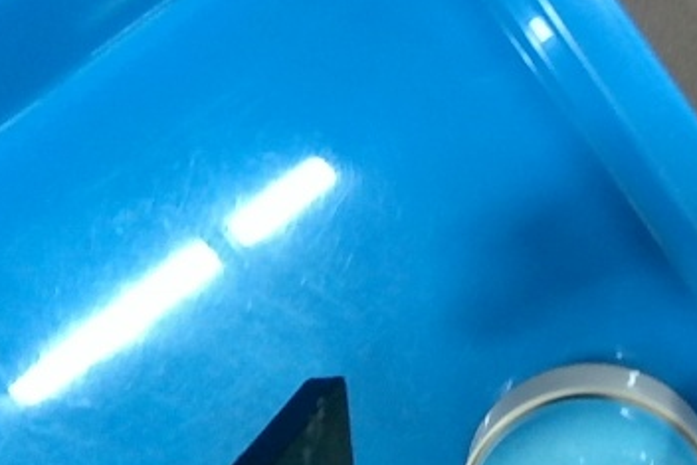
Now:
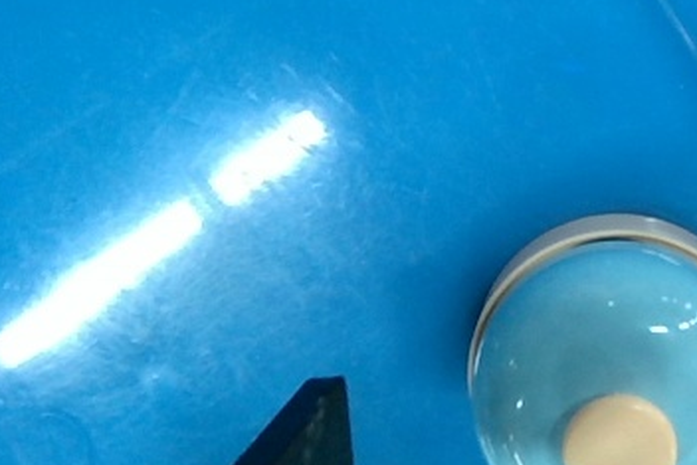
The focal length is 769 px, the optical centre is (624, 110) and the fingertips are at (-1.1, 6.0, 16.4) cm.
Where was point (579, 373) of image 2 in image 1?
out of view
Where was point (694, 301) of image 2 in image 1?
[648, 451]
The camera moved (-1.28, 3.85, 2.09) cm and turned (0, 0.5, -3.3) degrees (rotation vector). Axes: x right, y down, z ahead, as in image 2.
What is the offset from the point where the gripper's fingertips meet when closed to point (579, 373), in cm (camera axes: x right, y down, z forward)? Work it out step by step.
In image 1: out of view, so can't triangulate
Depth by eye: about 13.9 cm
Right of the camera = (x - centre x) * depth / focal length = (579 - 624) * 13.9 / 769 = -0.8 cm
Down from the camera = (y - centre y) * depth / focal length = (373 - 110) * 13.9 / 769 = 4.8 cm
From the fingertips = (right, down, depth) - fingertips = (-0.8, 4.8, 13.9) - (-1.1, 6.0, 16.4) = (0.3, -1.2, -2.5) cm
Between the fingers? maybe
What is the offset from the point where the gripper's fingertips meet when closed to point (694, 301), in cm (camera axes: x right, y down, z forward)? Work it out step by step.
In image 1: (648, 451)
Lens distortion: small
Corrected for the turn = (648, 451) rotated by (0, -0.5, 3.3) degrees = (622, 452)
Parallax in y = 452 - 301 = 151 px
Pixels from centre = 452 - 110 = 342 px
Depth = (focal length * move down - pixels from centre * move ahead) / parallax = (769 * 3.85 - 342 * 2.09) / 151 = (2960.65 - 714.78) / 151 = 2245.87 / 151 = 14.9 cm
Right of the camera = (x - centre x) * depth / focal length = (694 - 624) * 14.9 / 769 = 1.4 cm
Down from the camera = (y - centre y) * depth / focal length = (301 - 110) * 14.9 / 769 = 3.7 cm
From the fingertips = (right, down, depth) - fingertips = (1.4, 3.7, 14.9) - (-1.1, 6.0, 16.4) = (2.5, -2.3, -1.5) cm
Between the fingers? no
